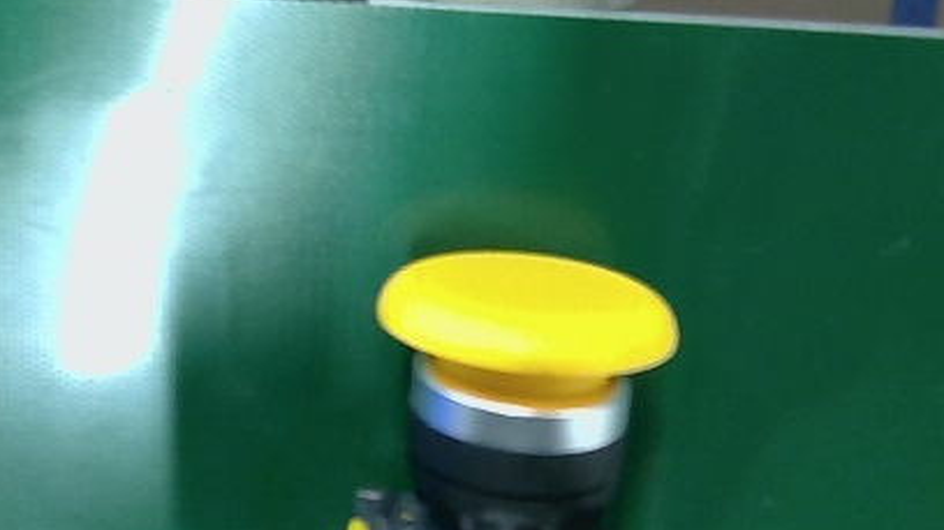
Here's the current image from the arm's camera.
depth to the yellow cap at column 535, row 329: 149 mm
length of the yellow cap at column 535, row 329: 44 mm
